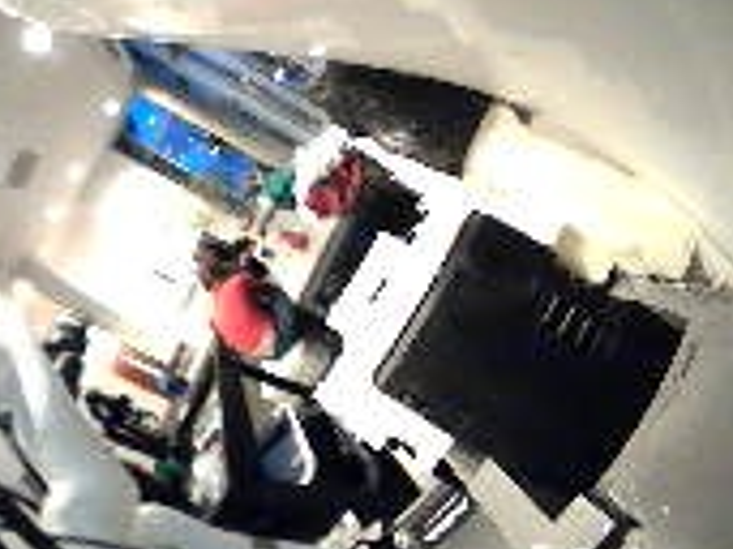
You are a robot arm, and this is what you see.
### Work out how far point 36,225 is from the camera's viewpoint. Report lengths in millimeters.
3414 mm.

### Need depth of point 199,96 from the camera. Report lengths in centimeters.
453.6 cm.

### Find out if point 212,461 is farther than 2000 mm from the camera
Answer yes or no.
No.

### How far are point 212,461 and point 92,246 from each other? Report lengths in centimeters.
566.8 cm.

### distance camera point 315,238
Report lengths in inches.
61.3 in.

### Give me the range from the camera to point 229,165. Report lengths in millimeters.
5360 mm.

